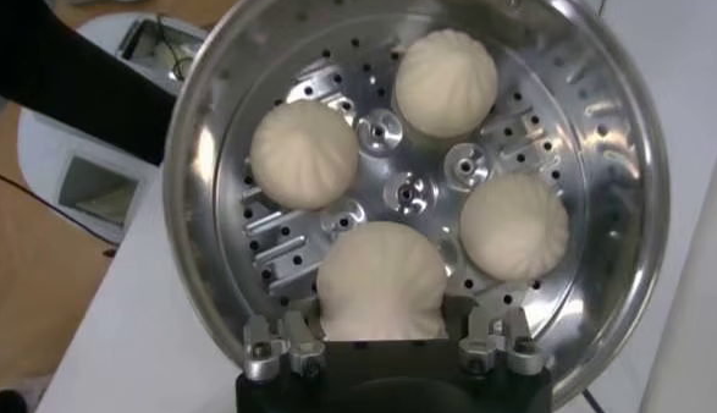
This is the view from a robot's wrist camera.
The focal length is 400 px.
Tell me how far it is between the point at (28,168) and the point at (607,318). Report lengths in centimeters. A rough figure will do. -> They're about 120 centimeters apart.
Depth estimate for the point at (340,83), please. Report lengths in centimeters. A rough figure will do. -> Somewhere near 32 centimeters.
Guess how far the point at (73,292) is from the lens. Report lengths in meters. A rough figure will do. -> Around 1.17 meters.
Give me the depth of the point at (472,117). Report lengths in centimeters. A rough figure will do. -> Approximately 29 centimeters.
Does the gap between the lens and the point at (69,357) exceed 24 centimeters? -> yes
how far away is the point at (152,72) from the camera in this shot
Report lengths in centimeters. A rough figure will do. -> 108 centimeters from the camera.
